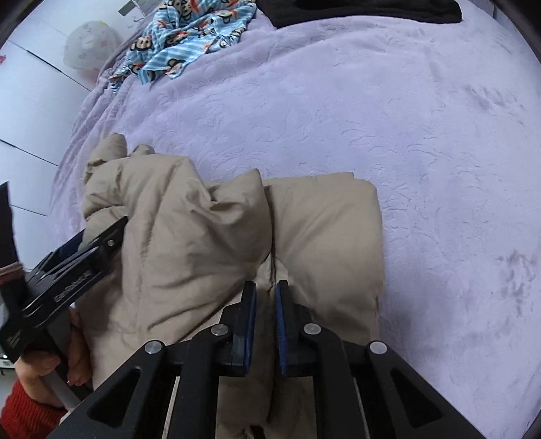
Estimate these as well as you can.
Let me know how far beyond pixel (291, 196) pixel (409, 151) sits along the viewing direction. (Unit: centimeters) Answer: 4.2 cm.
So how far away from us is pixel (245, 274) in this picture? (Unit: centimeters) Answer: 11.9 cm.
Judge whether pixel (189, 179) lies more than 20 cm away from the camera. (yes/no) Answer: No.
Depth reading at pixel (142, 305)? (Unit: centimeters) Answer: 10.9 cm.
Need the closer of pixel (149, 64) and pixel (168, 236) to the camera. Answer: Pixel (168, 236).
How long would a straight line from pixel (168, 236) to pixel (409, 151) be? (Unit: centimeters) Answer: 21.2 cm.
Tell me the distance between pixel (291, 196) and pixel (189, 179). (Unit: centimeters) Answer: 6.2 cm.
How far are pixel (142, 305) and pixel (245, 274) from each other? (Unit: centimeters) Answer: 6.8 cm.
